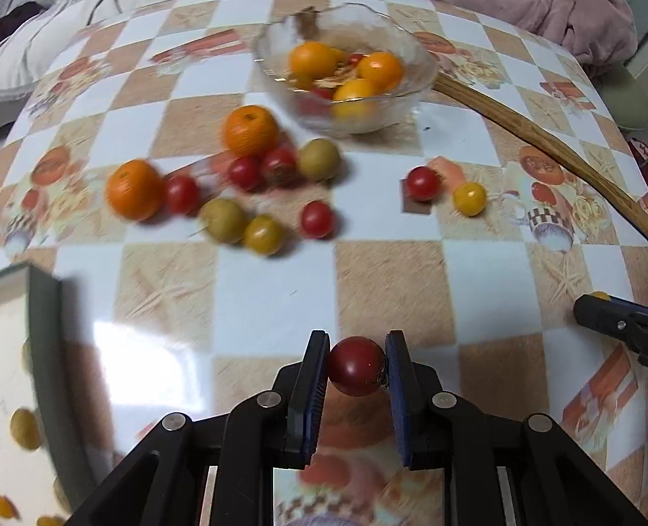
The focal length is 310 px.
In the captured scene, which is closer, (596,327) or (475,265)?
(596,327)

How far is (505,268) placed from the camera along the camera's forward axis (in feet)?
0.58

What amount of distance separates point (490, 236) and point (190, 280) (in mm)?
185

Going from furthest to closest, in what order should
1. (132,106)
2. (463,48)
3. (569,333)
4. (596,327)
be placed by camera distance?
(463,48) > (132,106) > (569,333) > (596,327)

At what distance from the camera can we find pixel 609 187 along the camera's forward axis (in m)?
0.20

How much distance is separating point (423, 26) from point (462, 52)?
57 mm

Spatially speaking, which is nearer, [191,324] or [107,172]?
[191,324]

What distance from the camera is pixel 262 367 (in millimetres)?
151

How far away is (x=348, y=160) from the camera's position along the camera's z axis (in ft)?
0.65

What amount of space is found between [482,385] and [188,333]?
16.4 centimetres

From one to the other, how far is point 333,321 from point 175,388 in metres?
0.09

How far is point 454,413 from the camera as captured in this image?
6.4 cm

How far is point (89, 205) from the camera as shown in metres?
0.18

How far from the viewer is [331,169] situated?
0.576ft

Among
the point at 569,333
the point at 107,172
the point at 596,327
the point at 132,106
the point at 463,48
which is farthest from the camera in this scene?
the point at 463,48

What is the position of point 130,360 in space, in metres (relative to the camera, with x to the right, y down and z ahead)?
(-0.110, 0.054, 0.147)

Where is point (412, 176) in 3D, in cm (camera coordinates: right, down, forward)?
(5.2, -5.2, 17.8)

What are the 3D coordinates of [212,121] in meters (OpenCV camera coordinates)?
(-0.084, -0.102, 0.204)

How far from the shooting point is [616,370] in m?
0.15

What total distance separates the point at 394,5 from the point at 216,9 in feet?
0.69

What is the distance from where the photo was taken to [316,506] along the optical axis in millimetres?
126

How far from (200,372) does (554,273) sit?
233 mm

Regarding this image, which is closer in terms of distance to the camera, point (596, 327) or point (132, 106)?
point (596, 327)
